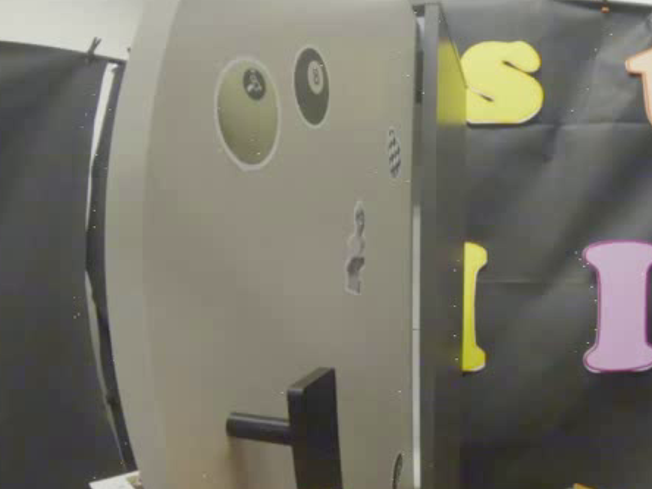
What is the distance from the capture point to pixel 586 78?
0.83 meters

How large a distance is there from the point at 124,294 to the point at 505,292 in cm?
84.1

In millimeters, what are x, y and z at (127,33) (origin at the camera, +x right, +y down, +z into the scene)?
(-693, -814, 1342)

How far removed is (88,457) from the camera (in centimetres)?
112.4

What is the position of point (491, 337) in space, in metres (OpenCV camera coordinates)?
(0.317, 0.202, 0.873)

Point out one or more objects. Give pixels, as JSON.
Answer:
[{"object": "door", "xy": [263, 292]}]

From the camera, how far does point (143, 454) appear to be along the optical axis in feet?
0.44

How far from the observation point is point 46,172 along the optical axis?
1161 mm

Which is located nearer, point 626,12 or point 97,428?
point 626,12

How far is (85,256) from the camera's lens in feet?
4.06

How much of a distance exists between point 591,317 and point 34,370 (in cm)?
133.7

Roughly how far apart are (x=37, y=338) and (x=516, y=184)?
1231 mm

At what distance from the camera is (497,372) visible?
86.0 cm

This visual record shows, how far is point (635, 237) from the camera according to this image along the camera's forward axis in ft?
2.52

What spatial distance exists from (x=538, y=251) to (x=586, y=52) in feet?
1.70

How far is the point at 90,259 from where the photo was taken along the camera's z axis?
1249 mm

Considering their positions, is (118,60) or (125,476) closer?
(125,476)

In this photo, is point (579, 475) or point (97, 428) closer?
point (579, 475)
